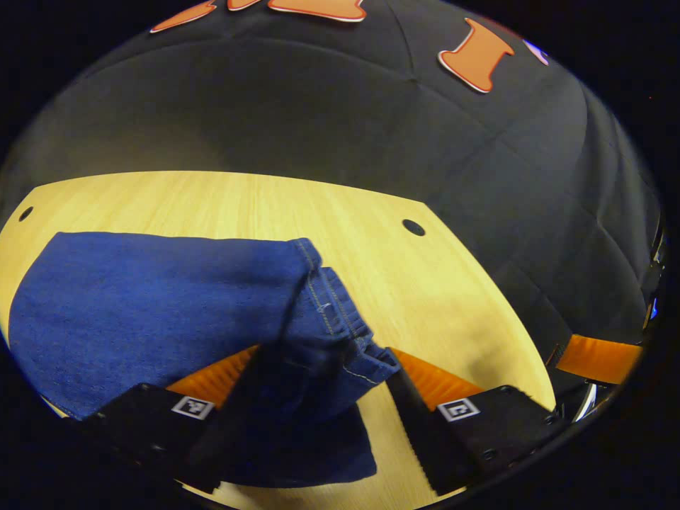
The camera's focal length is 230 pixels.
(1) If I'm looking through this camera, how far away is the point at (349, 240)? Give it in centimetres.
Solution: Roughly 33.9 centimetres from the viewpoint.
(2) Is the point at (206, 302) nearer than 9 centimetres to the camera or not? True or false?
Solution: False.
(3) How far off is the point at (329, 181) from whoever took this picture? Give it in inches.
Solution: I'd estimate 18.7 inches.
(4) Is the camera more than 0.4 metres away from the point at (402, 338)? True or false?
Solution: False.
